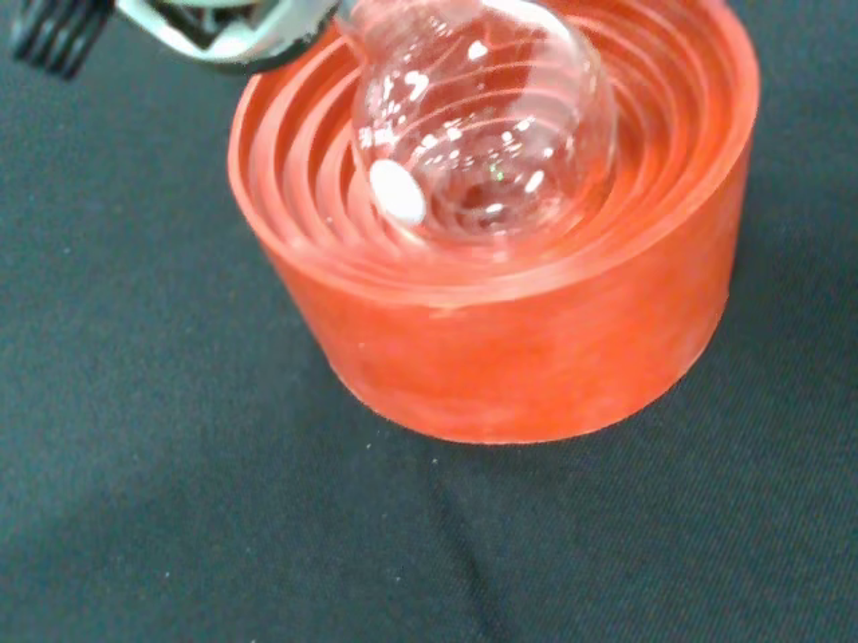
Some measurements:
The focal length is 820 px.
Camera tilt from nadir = 38 deg
